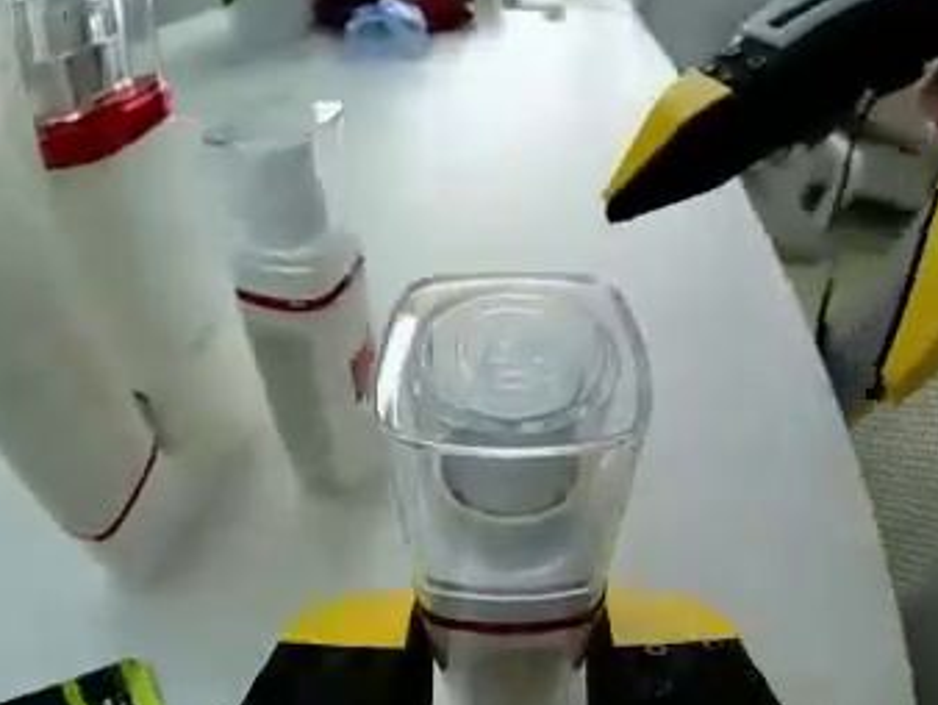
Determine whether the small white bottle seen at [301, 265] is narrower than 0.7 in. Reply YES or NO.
NO.
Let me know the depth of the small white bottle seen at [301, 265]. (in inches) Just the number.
5.0
